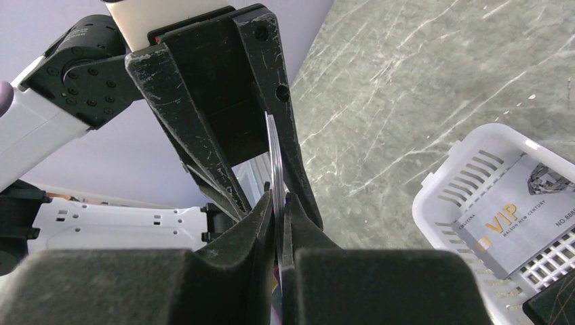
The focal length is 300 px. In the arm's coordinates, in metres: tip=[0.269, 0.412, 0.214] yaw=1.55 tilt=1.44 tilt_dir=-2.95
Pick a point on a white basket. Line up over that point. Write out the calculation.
White basket: pixel (484, 155)
Where the gripper would land: (483, 237)
Offset right in the image ~ 0.026 m
Offset up in the image ~ 0.061 m
Image right, in the arm's axes = (cos(yaw), sin(yaw)) = (cos(1.55), sin(1.55)) = (0.021, 1.000)
Image up, in the arm's axes = (-sin(yaw), cos(yaw)) = (-1.000, 0.021)
Move = offset right * image right + offset up * image up = 0.026 * (0.021, 1.000) + 0.061 * (-1.000, 0.021) = (-0.060, 0.027) m
Goal = tip + move = (0.269, 0.412) + (-0.060, 0.027) = (0.209, 0.439) m
Distance to move = sqrt((-0.060)**2 + 0.027**2) = 0.066 m
Already lined up (within 0.02 m)? 0.066 >= 0.02, so no
